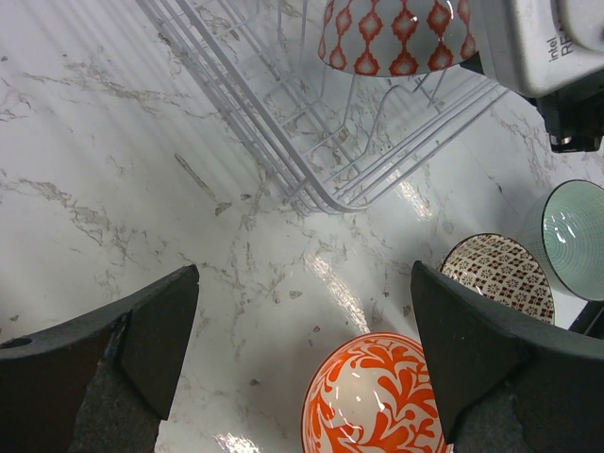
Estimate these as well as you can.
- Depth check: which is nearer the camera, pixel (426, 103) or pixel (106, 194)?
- Pixel (106, 194)
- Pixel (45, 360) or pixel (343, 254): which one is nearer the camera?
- Pixel (45, 360)
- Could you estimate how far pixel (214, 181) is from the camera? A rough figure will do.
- 12 in
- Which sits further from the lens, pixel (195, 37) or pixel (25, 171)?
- Pixel (195, 37)
